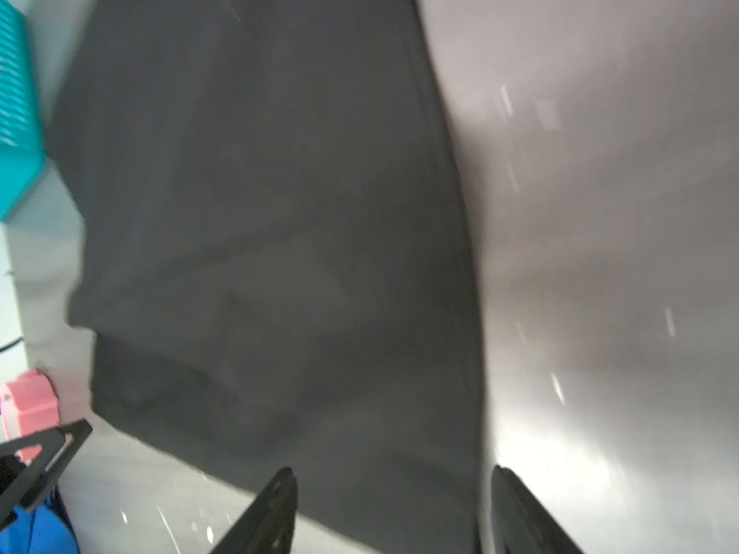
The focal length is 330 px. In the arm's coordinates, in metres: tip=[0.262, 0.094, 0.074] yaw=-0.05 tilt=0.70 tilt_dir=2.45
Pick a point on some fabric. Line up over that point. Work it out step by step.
Fabric: at (251, 145)
Where the gripper would land: (470, 408)
Offset right in the image ≈ -0.139 m
Offset up in the image ≈ 0.130 m
Image right, in the arm's axes = (cos(yaw), sin(yaw)) = (cos(-0.05), sin(-0.05)) = (0.999, -0.050)
Image up, in the arm's axes = (-sin(yaw), cos(yaw)) = (0.050, 0.999)
Move = offset right * image right + offset up * image up = -0.139 * (0.999, -0.050) + 0.130 * (0.050, 0.999) = (-0.132, 0.137) m
Target = tip + move = (0.262, 0.094) + (-0.132, 0.137) = (0.130, 0.231) m
Length of the move = sqrt((-0.132)^2 + 0.137^2) = 0.190 m
Lined up already (within 0.02 m)? 0.190 >= 0.02, so no
